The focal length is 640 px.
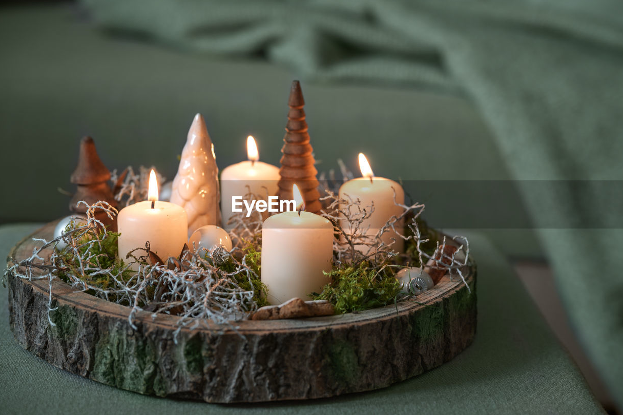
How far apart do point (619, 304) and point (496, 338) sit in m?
0.48

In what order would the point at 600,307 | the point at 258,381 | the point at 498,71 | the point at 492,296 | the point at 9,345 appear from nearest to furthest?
1. the point at 258,381
2. the point at 9,345
3. the point at 492,296
4. the point at 600,307
5. the point at 498,71

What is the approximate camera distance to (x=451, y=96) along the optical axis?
156 cm

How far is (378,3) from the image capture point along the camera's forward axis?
1643mm

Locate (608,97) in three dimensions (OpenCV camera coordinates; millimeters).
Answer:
(641, -238, 1387)

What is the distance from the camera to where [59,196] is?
1.58m

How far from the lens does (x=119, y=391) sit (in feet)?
2.08

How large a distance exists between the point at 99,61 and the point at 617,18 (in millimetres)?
1349

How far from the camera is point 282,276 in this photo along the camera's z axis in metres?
0.67

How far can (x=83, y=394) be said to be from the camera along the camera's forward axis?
635 millimetres

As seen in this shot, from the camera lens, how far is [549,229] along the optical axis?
4.19ft

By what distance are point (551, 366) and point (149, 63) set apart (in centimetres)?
125

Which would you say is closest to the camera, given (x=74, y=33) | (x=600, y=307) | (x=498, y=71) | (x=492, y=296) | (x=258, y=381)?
(x=258, y=381)

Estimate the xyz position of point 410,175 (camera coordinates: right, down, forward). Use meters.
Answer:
(0.23, -0.07, 1.52)

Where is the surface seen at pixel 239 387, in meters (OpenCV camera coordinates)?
(-0.07, 0.17, 0.60)

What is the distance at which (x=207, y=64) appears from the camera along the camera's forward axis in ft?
5.42

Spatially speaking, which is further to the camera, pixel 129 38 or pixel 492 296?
pixel 129 38

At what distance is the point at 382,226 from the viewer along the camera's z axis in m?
0.78

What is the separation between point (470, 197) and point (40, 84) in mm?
1056

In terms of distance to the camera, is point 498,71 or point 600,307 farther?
point 498,71

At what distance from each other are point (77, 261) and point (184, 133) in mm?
811

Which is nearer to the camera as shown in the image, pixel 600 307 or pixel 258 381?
pixel 258 381

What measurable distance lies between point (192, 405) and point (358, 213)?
0.90 ft
